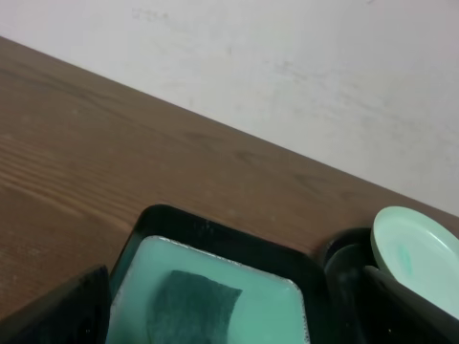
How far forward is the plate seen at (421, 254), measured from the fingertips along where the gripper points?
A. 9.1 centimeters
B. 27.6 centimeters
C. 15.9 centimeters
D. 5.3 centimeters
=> B. 27.6 centimeters
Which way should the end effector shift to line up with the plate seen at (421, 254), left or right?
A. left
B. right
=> B. right
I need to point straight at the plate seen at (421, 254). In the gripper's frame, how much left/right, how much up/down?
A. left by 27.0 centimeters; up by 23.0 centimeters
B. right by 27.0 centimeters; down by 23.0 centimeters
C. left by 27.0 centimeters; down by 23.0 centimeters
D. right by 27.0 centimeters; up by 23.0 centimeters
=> B. right by 27.0 centimeters; down by 23.0 centimeters
